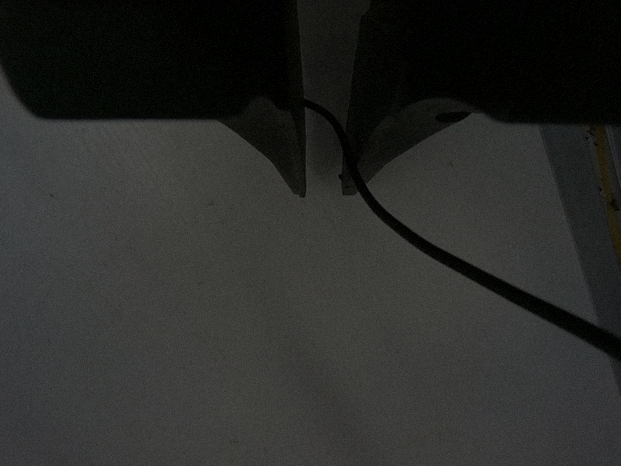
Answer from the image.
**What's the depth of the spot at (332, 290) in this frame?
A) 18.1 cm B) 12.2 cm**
A) 18.1 cm

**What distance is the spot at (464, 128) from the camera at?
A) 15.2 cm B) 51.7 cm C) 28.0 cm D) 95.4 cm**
A) 15.2 cm

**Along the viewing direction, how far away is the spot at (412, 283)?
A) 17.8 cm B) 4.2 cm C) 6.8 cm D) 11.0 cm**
A) 17.8 cm

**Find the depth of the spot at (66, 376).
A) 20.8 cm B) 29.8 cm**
A) 20.8 cm

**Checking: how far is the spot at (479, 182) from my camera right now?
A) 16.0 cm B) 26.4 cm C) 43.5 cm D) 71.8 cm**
A) 16.0 cm

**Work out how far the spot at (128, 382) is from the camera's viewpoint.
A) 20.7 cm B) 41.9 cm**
A) 20.7 cm

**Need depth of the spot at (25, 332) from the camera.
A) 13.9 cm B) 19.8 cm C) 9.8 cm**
B) 19.8 cm

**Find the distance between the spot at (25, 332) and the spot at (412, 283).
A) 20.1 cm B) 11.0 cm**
A) 20.1 cm

